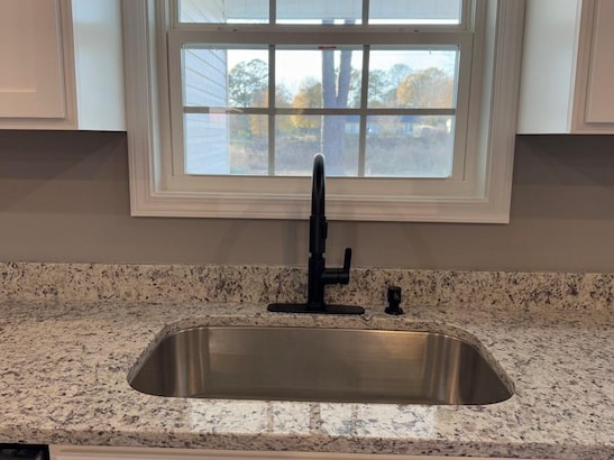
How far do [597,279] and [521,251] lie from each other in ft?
0.72

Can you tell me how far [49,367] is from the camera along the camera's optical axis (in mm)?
959

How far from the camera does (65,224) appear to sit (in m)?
1.38

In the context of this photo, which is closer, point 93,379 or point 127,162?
point 93,379

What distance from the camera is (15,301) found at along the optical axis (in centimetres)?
136

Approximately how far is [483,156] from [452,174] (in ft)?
0.33

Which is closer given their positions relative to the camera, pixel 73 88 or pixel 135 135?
pixel 73 88

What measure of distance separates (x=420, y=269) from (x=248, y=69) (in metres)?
0.79

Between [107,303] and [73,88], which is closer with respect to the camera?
[73,88]

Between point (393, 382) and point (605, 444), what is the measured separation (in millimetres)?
593

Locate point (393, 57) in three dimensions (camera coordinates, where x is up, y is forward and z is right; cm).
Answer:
(51, 138, 26)

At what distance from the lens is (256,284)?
54.2 inches

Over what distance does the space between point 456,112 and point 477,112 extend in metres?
0.06

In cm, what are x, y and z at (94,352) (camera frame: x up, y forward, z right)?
(-27, 103, -47)

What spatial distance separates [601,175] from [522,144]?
233 mm

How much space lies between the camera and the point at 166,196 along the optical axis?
135 cm

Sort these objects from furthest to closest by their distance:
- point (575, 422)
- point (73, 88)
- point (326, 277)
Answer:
point (326, 277), point (73, 88), point (575, 422)

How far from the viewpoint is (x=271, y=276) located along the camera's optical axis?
4.50 feet

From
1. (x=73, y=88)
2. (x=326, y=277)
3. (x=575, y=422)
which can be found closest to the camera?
(x=575, y=422)

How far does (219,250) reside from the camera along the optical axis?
1.39 metres

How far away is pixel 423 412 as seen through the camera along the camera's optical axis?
842 mm

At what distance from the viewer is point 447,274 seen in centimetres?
135

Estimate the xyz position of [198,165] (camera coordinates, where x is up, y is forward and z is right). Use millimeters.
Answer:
(203, 1455, -341)
